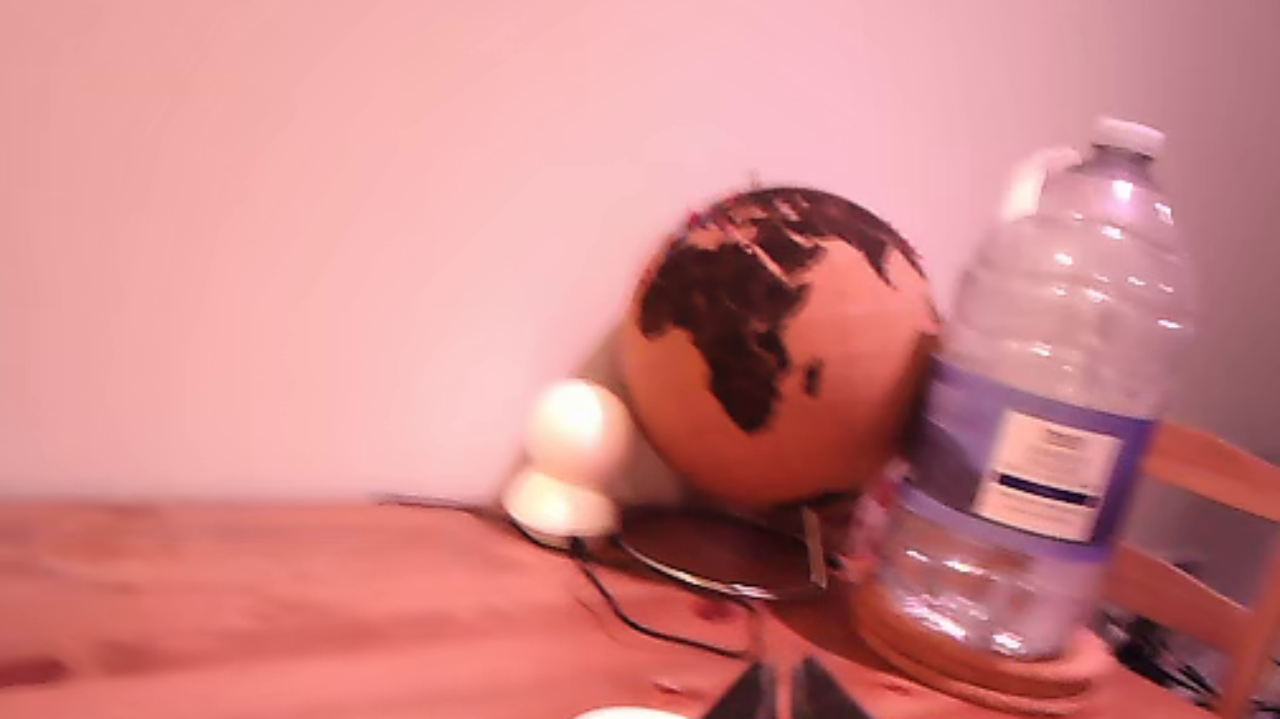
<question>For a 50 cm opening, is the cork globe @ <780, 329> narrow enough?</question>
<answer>yes</answer>
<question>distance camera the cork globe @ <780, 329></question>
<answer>roughly 76.3 cm</answer>
